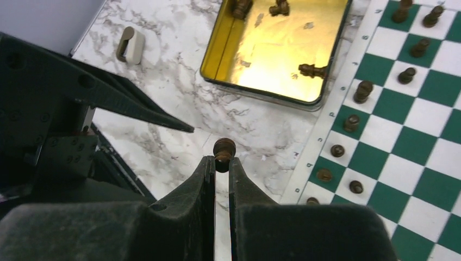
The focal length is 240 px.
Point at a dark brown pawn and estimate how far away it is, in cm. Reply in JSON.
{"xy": [407, 74], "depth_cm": 26.8}
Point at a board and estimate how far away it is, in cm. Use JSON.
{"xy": [400, 157], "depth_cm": 28.1}
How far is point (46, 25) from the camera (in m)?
0.507
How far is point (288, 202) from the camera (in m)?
0.323
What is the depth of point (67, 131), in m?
0.168
